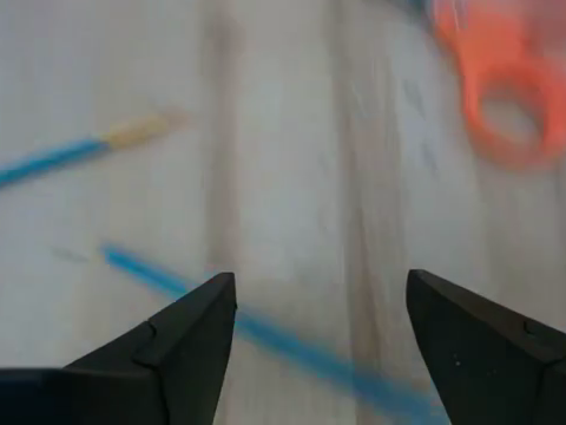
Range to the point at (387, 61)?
0.145 meters
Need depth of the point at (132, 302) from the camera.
0.139 meters
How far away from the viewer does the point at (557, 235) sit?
0.126 meters
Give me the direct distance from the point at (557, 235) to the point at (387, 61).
0.085 meters
